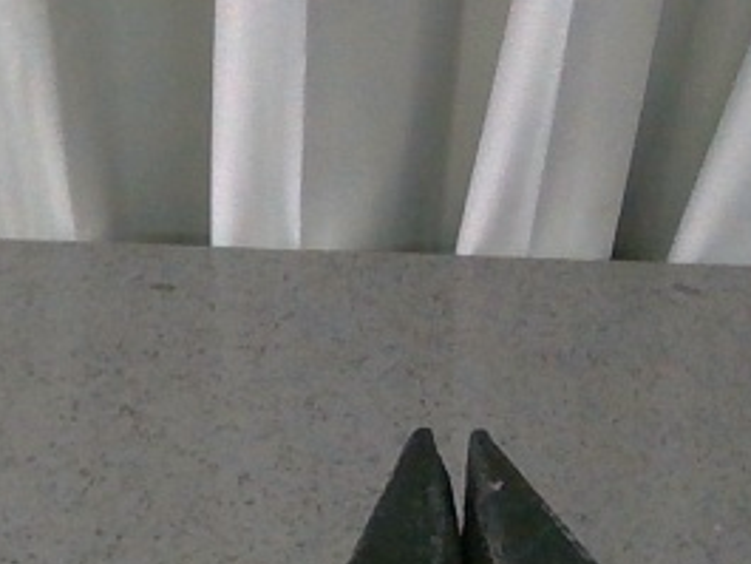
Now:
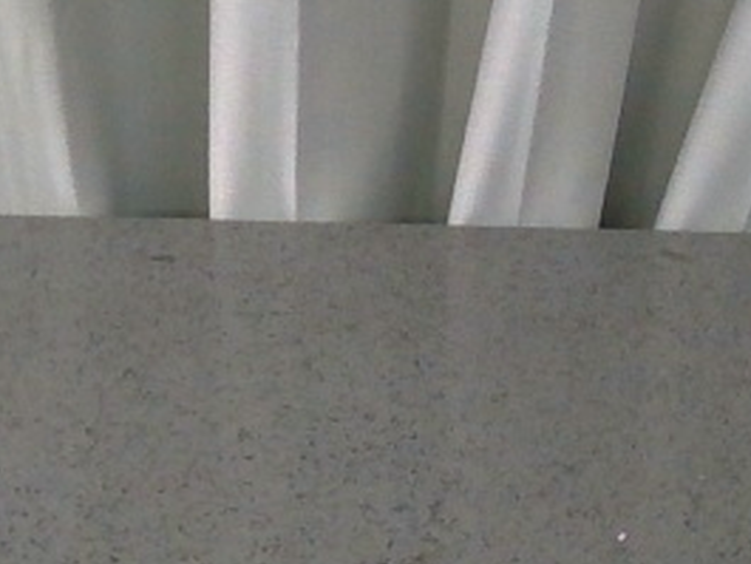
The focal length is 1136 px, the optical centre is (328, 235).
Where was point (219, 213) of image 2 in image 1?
[221, 240]
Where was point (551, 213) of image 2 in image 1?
[562, 244]
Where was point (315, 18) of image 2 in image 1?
[323, 42]
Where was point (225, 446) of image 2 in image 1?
[224, 489]
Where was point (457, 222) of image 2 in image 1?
[466, 252]
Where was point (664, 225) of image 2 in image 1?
[678, 257]
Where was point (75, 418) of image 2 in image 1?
[68, 457]
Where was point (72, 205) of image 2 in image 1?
[69, 230]
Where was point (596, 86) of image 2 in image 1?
[611, 115]
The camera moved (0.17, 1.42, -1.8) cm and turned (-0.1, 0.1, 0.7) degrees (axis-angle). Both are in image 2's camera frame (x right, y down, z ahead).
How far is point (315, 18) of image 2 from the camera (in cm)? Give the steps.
In image 1: (323, 42)
Lens distortion: small
Without the rotation = (323, 42) rotated by (0.1, -0.1, -0.7) degrees = (319, 40)
Disparity in y = 40 − 18 = 22 px
Pixels from centre = 40 − 235 = -195 px
Depth = (focal length × move down − pixels from centre × move ahead) ÷ disparity = (1136 × 1.42 − (-195) × (-1.8)) ÷ 22 = (1613.12 − 351) ÷ 22 = 1262.12 ÷ 22 = 57.4 cm
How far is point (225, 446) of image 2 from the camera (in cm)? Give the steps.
In image 1: (224, 489)
Lens distortion: small
Without the rotation = (224, 489) rotated by (0.1, -0.1, -0.7) degrees = (225, 488)
Disparity in y = 488 − 446 = 42 px
Pixels from centre = 488 − 235 = 253 px
Depth = (focal length × move down − pixels from centre × move ahead) ÷ disparity = (1136 × 1.42 − 253 × (-1.8)) ÷ 42 = (1613.12 − (-455.4)) ÷ 42 = 2068.52 ÷ 42 = 49.3 cm
